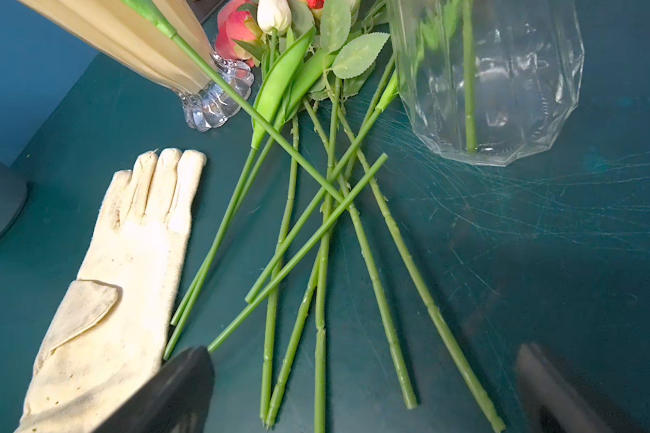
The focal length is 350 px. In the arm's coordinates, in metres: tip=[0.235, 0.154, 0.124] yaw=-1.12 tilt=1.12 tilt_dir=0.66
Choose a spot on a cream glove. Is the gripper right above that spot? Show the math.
Cream glove: pixel (119, 283)
Spot straight below the gripper: (444, 406)
Offset right in the picture ≈ -0.286 m
Offset up in the picture ≈ 0.094 m
Picture right, in the arm's axes = (cos(yaw), sin(yaw)) = (cos(-1.12), sin(-1.12)) = (0.436, -0.900)
Picture up, in the arm's axes = (-sin(yaw), cos(yaw)) = (0.900, 0.436)
Move = offset right × picture right + offset up × picture up = -0.286 × (0.436, -0.900) + 0.094 × (0.900, 0.436) = (-0.040, 0.298) m
Goal = tip + move = (0.235, 0.154) + (-0.040, 0.298) = (0.195, 0.452) m
Length of the move = √((-0.040)² + 0.298²) = 0.301 m
Lined up (within 0.02 m)? 0.301 ≥ 0.02, so no
